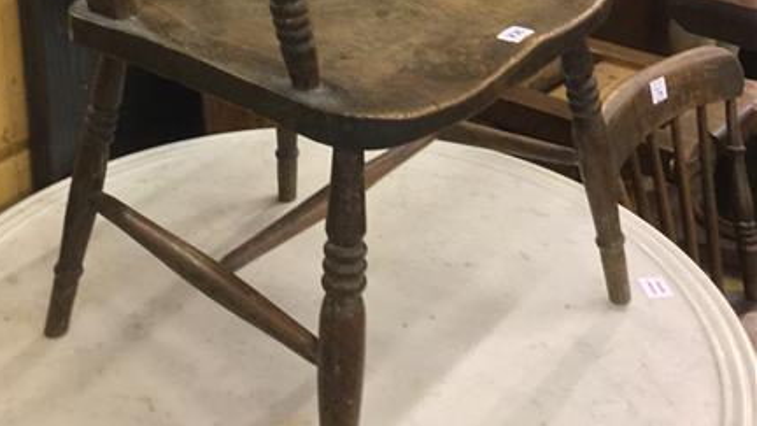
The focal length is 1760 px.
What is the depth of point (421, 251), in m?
1.954
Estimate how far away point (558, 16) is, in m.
1.723
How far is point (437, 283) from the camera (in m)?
1.891
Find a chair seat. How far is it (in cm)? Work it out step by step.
Position in the image: (361, 30)
Edge pixels: (83, 41), (598, 20)
Size in pixels = √((598 − 83)² + (41 − 20)²) = 515 px
True size ≈ 50.3 cm
Depth = focal length × true size ÷ size in pixels = 1760 × 50.3 ÷ 515 = 171.9 cm
